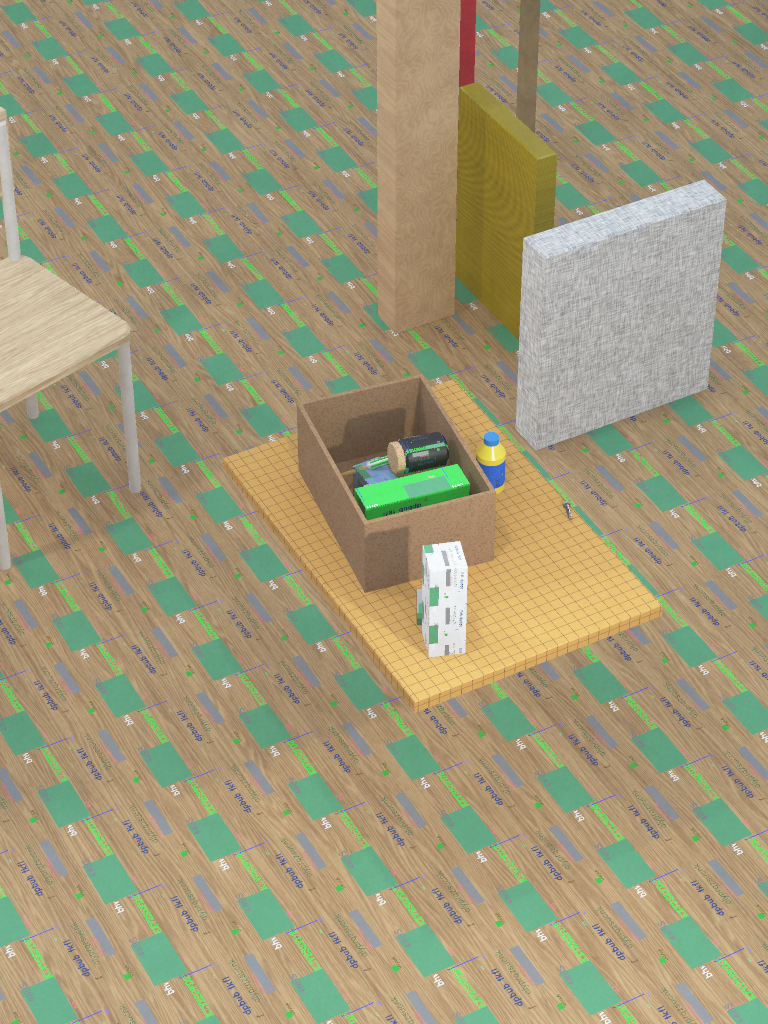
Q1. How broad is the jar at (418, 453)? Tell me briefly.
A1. About 0.2 feet across.

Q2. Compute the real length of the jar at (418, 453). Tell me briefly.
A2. I'd say 0.4 feet.

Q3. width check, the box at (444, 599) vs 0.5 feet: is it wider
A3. no

